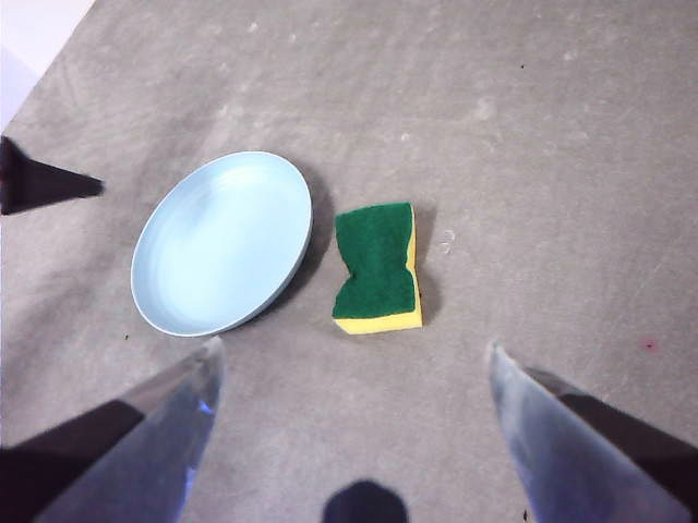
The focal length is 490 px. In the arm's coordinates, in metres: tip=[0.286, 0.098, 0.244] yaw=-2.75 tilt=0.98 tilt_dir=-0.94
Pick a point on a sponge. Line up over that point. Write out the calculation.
Sponge: pixel (376, 300)
Spot straight below the gripper: (474, 483)
Offset right in the image: about -0.052 m
Offset up in the image: about 0.122 m
Image right, in the arm's axes = (cos(yaw), sin(yaw)) = (cos(-2.75), sin(-2.75)) = (-0.924, -0.382)
Image up, in the arm's axes = (-sin(yaw), cos(yaw)) = (0.382, -0.924)
Move = offset right * image right + offset up * image up = -0.052 * (-0.924, -0.382) + 0.122 * (0.382, -0.924) = (0.095, -0.093) m
Target = tip + move = (0.286, 0.098) + (0.095, -0.093) = (0.381, 0.005) m
Distance to move = sqrt(0.095^2 + (-0.093)^2) = 0.133 m
Already lined up (within 0.02 m)? 0.133 >= 0.02, so no
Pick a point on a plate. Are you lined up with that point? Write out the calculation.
Plate: pixel (221, 245)
Spot straight below the gripper: (474, 483)
Offset right in the image: about -0.223 m
Offset up in the image: about 0.227 m
Image right, in the arm's axes = (cos(yaw), sin(yaw)) = (cos(-2.75), sin(-2.75)) = (-0.924, -0.382)
Image up, in the arm's axes = (-sin(yaw), cos(yaw)) = (0.382, -0.924)
Move = offset right * image right + offset up * image up = -0.223 * (-0.924, -0.382) + 0.227 * (0.382, -0.924) = (0.293, -0.125) m
Target = tip + move = (0.286, 0.098) + (0.293, -0.125) = (0.579, -0.027) m
Distance to move = sqrt(0.293^2 + (-0.125)^2) = 0.319 m
Lined up (within 0.02 m)? 0.319 >= 0.02, so no
